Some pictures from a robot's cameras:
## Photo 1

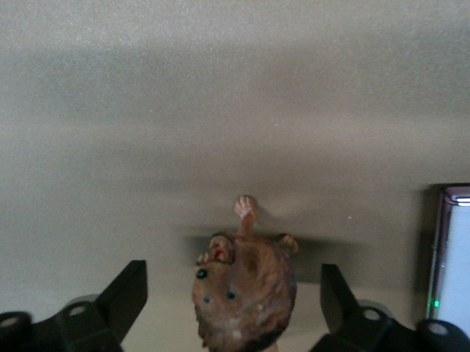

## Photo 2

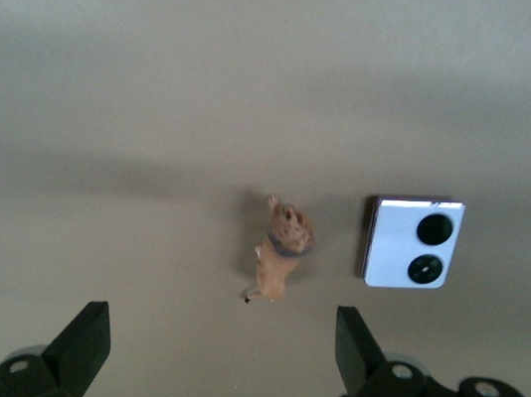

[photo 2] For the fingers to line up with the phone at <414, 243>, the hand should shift 15 cm to the right.
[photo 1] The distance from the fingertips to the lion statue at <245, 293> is 6 cm.
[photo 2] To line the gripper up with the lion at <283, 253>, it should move 4 cm to the right and 0 cm up.
